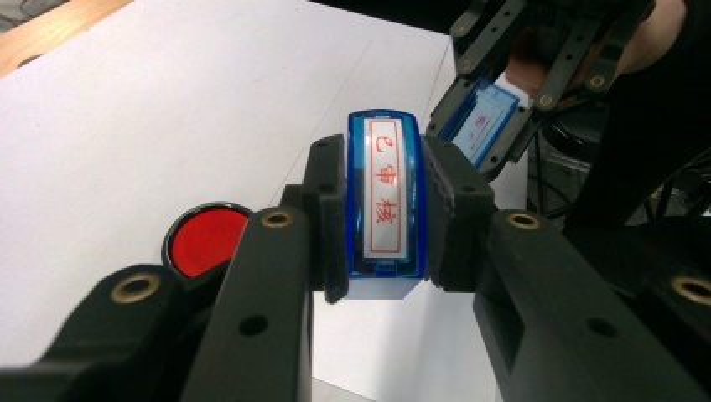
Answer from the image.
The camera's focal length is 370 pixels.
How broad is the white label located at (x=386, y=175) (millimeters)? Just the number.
11
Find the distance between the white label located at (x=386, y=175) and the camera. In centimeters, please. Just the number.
10.3
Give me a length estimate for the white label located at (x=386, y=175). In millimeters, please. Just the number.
41
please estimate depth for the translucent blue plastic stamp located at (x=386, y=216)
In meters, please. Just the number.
0.100
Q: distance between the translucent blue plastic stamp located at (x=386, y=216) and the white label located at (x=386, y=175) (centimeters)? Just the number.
1.2
